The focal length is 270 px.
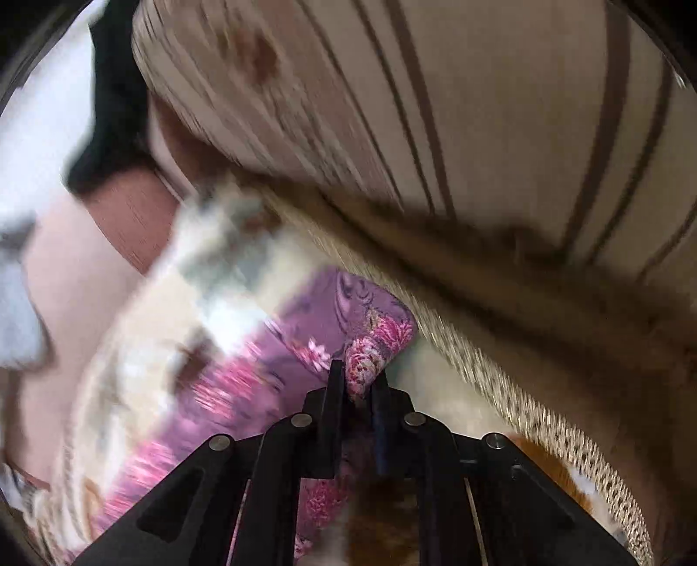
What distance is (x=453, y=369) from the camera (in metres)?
0.113

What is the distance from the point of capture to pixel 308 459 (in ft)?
0.215

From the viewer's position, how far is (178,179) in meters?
0.287

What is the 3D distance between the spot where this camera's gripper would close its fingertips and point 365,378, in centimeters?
2.9

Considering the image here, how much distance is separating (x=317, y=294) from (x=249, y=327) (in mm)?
49

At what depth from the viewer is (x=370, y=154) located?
13.3 centimetres

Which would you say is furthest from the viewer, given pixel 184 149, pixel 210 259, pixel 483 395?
pixel 184 149

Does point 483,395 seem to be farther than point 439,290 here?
No

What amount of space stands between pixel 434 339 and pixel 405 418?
58mm

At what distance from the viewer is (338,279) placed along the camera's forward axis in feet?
0.508

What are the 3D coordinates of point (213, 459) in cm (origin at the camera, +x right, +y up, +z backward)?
(-3.7, -4.3, -5.4)

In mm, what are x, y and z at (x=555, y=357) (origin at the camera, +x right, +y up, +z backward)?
(88, -26, -92)

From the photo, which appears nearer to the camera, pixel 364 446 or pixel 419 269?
pixel 364 446

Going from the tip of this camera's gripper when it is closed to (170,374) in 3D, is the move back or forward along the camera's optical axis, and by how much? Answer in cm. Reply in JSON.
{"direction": "forward", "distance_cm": 3.2}

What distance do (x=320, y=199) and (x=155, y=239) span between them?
24.9cm

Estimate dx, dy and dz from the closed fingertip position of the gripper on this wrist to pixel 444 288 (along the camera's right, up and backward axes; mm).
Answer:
(46, 41, -6)

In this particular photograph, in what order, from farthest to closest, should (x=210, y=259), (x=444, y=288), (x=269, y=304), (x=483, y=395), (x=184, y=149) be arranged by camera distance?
(x=184, y=149), (x=210, y=259), (x=269, y=304), (x=444, y=288), (x=483, y=395)

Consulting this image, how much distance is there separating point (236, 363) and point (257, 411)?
1.44 inches

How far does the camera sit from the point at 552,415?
3.24 inches

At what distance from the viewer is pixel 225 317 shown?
0.567 feet

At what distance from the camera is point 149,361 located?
0.177 m

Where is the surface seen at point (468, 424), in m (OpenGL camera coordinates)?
(0.047, -0.052, -0.095)

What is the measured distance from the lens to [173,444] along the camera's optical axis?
124 mm

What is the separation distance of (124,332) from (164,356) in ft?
0.403

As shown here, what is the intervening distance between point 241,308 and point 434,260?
0.127 metres

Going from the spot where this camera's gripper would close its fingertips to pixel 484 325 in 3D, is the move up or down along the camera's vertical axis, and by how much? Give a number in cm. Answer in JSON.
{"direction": "up", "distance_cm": 2.3}

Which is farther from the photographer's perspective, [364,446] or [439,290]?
[439,290]
